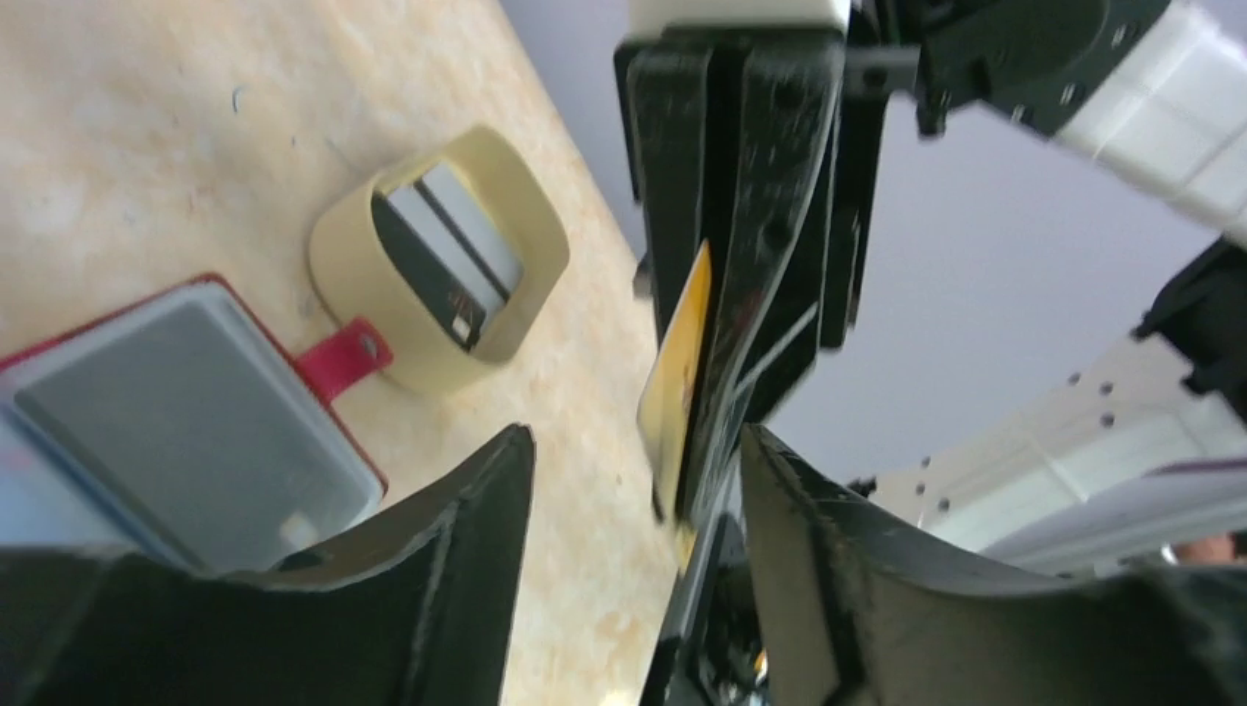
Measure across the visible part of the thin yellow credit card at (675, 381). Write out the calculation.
Actual size ≈ 1.3 cm
Edges: (648, 377), (694, 384)
Size in the image = sqrt((694 - 648)^2 + (384 - 377)^2) = 47 px
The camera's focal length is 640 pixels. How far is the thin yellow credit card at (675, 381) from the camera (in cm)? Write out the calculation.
Depth = focal length * actual size / size in the image = 640 * 1.3 / 47 = 17.7 cm
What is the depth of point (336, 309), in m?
0.265
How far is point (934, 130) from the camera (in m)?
0.227
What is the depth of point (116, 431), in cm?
16.6
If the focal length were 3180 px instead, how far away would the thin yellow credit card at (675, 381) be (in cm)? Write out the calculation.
Depth = focal length * actual size / size in the image = 3180 * 1.3 / 47 = 88.0 cm
